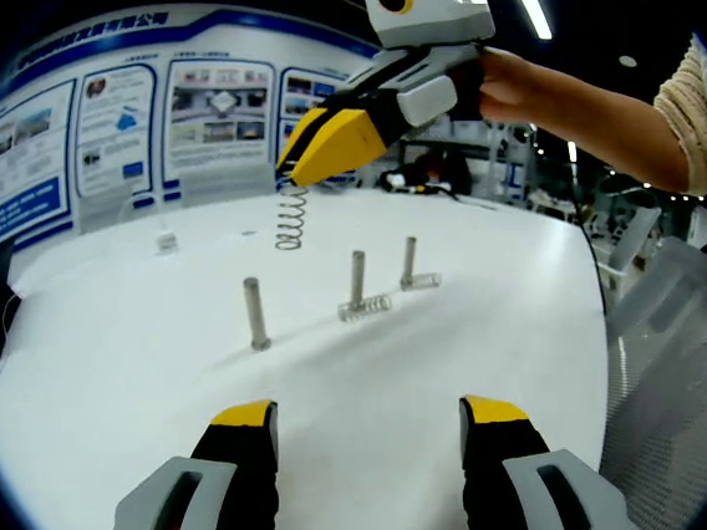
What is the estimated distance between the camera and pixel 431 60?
0.376ft

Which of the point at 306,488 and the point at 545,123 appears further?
the point at 545,123

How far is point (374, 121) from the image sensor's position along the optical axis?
116mm

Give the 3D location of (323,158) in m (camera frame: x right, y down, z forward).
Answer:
(-0.015, -0.052, 0.121)

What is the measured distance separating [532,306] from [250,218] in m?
0.635

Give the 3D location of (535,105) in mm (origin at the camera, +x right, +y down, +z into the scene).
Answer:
(142, -130, 143)

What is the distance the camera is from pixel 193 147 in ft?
5.337

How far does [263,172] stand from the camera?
110.0 centimetres

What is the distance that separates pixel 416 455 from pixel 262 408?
87 millimetres

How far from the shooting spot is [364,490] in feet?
0.306

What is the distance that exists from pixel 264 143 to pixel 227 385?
7.529 feet

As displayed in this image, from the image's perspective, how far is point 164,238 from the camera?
36.4 centimetres

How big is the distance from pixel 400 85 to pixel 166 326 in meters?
0.268

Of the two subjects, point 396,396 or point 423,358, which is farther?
point 423,358

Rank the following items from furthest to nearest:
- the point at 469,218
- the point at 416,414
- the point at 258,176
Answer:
the point at 258,176, the point at 469,218, the point at 416,414

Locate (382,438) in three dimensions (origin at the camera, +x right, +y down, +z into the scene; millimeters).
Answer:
(16, 97, 124)

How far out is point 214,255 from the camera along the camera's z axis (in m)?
0.383

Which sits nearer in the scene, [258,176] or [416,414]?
[416,414]

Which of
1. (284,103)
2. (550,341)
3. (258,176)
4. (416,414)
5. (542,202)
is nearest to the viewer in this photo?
(416,414)

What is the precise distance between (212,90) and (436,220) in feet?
6.632

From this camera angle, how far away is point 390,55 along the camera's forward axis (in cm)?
14.6

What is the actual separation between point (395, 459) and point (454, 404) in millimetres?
58

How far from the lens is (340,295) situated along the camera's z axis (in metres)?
0.282
